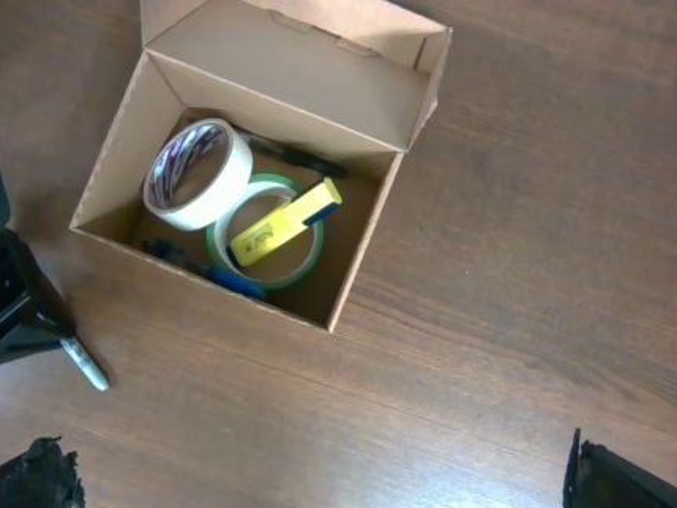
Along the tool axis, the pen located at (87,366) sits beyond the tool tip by 11.4 inches.
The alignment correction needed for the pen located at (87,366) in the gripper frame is 7.9 inches to the left and 6.8 inches down.
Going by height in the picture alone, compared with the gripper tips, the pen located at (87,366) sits higher.
